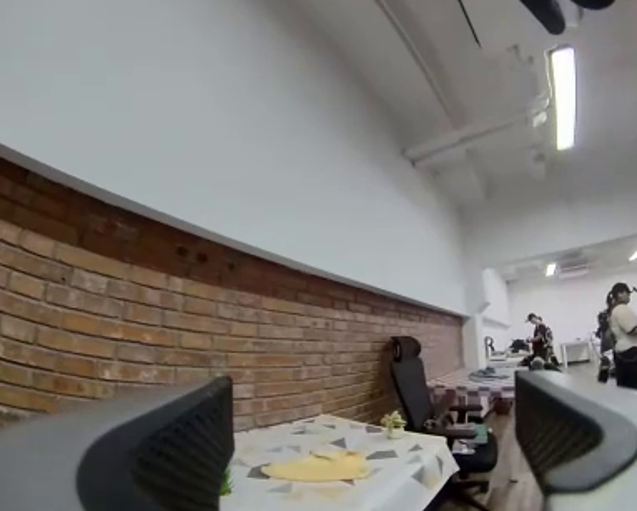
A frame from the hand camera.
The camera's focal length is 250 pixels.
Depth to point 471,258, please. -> 114.7 inches
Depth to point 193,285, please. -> 33.8 inches
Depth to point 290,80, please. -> 46.0 inches
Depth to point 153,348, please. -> 28.3 inches
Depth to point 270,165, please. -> 39.7 inches
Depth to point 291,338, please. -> 42.9 inches
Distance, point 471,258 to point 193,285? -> 126.2 inches
